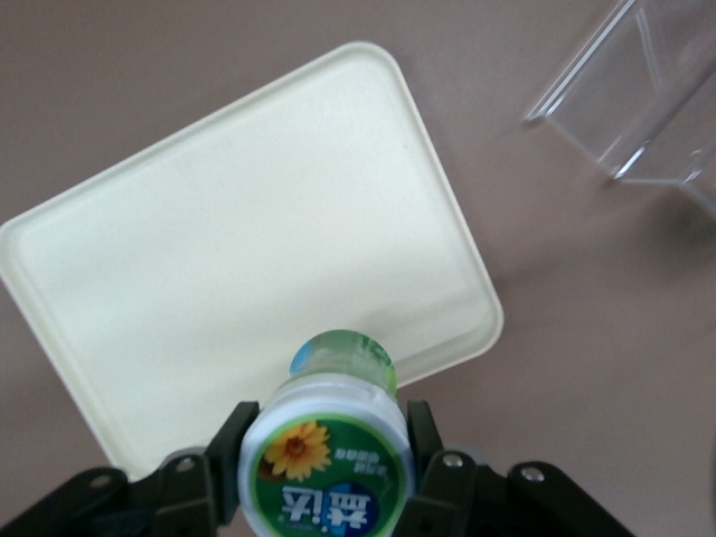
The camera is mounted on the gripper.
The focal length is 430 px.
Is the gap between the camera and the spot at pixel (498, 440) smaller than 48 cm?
Yes
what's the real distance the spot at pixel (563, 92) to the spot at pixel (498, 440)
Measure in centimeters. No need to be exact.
30 cm
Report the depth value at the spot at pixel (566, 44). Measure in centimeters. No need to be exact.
32 cm
